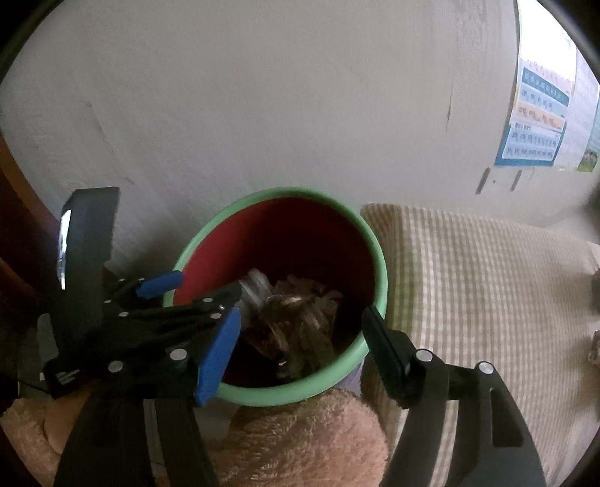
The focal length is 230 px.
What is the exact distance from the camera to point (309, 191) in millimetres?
271

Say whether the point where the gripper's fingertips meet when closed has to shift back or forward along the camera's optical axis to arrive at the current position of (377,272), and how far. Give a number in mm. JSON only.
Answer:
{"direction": "forward", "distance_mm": 71}

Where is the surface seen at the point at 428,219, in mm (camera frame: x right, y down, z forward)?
(162, -42, 260)

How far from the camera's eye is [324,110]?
0.298 metres

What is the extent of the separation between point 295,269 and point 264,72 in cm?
30.9

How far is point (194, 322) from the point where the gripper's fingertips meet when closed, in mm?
63

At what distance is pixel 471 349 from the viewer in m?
0.163

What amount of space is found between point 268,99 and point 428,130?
0.286 meters

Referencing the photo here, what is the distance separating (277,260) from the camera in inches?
14.78

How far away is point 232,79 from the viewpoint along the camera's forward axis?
9.36 inches

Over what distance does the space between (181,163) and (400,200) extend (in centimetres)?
44.5

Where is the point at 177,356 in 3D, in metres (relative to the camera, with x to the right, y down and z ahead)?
(-0.044, 0.037, 0.068)

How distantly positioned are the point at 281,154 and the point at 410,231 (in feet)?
0.767

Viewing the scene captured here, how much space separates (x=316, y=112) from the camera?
0.981 ft

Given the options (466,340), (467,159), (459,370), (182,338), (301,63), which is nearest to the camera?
(459,370)

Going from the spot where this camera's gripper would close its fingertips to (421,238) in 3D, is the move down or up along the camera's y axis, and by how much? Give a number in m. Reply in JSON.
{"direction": "up", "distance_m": 0.052}

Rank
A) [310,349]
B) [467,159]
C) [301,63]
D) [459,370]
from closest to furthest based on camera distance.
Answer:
[459,370] < [301,63] < [310,349] < [467,159]

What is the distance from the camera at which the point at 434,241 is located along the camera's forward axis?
0.242m

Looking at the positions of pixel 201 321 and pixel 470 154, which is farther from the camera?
pixel 470 154

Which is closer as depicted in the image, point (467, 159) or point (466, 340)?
point (466, 340)

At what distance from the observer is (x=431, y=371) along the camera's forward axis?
0.209 feet

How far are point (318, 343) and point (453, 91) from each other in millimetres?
481

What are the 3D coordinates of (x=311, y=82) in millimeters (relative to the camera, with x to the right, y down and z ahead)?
(15, -238, 258)

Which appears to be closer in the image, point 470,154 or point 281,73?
point 281,73

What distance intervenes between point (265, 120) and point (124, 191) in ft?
0.985

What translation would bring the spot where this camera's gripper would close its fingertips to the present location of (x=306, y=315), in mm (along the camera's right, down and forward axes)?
(7, 56, 201)

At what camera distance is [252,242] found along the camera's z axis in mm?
341
